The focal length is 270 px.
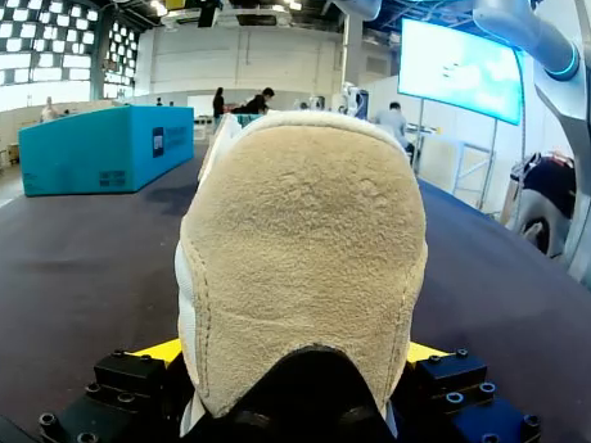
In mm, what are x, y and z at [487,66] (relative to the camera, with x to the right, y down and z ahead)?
(1429, -1186, 1400)

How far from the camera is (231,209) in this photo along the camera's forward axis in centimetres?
6.7

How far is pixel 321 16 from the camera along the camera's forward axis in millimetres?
5244

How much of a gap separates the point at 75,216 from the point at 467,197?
12.314 feet

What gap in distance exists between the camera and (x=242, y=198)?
2.59 inches

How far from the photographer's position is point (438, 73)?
1582mm

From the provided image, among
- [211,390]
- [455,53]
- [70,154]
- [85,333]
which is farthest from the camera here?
[455,53]

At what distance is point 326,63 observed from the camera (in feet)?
19.093

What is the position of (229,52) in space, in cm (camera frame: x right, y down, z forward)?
(-161.1, -422.8, 565.7)

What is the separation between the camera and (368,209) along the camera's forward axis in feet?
0.218

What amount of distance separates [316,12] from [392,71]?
2393 mm

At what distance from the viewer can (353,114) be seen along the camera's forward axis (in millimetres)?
3898

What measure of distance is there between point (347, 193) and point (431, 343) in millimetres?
138

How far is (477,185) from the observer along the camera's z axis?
2883mm

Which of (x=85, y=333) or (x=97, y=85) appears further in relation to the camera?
(x=97, y=85)

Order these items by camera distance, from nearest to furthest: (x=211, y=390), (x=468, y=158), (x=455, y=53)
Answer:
(x=211, y=390) < (x=455, y=53) < (x=468, y=158)

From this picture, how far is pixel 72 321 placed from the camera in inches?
4.93

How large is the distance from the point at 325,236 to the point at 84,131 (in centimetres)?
45.6

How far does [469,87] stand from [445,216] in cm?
182.0

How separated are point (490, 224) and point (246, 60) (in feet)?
22.527

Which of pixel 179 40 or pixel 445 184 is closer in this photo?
pixel 445 184

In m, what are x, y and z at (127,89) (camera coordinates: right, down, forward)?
(-4.256, -3.464, 5.399)
